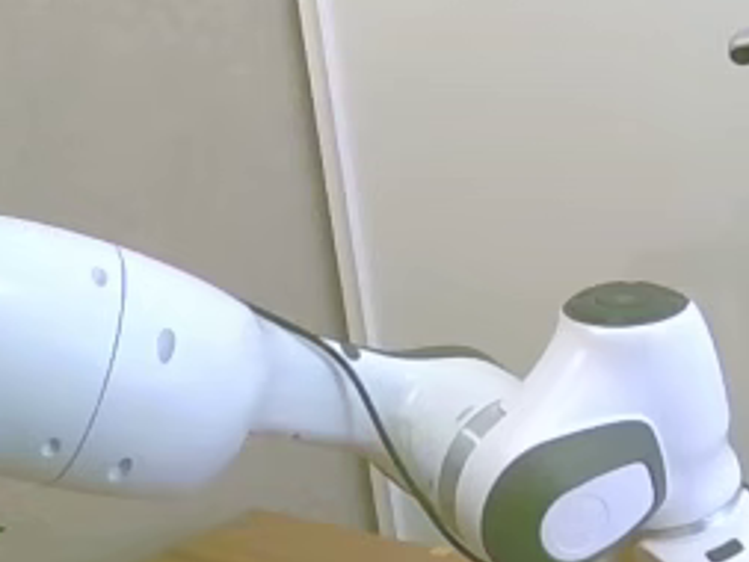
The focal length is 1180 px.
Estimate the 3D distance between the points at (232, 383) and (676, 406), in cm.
25.3
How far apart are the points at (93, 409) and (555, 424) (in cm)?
24.4
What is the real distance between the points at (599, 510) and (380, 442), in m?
0.14
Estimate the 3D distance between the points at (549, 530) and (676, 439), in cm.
9.2
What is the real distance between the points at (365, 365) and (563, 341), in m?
0.12
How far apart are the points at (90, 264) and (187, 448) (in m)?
0.09
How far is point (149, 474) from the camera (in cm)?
49.4
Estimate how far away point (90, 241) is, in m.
0.49
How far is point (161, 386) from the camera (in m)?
0.47
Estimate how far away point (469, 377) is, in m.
0.68
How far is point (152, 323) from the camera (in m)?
0.47
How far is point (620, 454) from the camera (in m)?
0.60
